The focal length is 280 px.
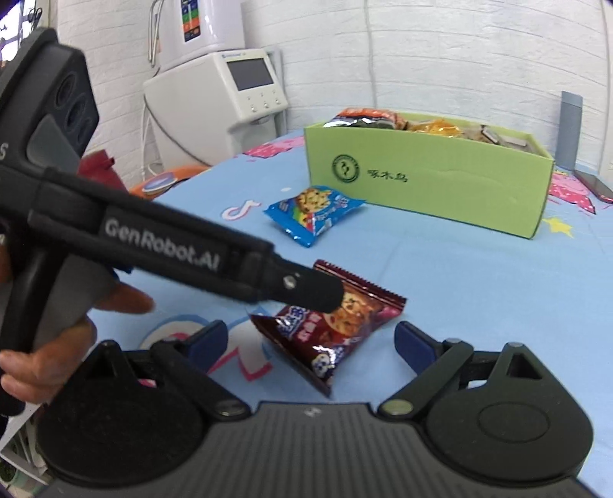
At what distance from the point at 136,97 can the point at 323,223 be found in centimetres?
103.7

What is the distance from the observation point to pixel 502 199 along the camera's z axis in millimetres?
240

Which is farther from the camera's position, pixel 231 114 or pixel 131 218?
pixel 231 114

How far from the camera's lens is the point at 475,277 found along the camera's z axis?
0.692ft

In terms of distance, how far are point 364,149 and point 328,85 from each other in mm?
584

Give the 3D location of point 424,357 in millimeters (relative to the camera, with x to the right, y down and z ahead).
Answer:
(43, 41, 102)

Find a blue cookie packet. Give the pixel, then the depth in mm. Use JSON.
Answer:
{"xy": [312, 212], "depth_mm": 278}

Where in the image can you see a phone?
(594,187)

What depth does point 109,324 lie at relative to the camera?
0.665 ft

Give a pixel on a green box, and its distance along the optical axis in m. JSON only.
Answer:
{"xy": [422, 183], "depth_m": 0.283}

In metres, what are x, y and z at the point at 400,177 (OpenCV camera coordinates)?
(0.091, -0.084, 0.293)

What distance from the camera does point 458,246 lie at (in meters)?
0.248

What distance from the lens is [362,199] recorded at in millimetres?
335

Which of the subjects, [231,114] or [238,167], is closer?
[238,167]

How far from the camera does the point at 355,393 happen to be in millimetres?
147

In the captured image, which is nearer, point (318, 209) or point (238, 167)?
point (318, 209)

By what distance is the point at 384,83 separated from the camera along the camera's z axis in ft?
2.175

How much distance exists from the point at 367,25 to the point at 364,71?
14.3 cm

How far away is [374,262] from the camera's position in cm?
24.2

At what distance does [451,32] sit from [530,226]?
59.7 centimetres

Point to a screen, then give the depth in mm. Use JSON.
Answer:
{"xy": [250, 74], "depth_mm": 679}

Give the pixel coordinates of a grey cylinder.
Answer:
[571,130]
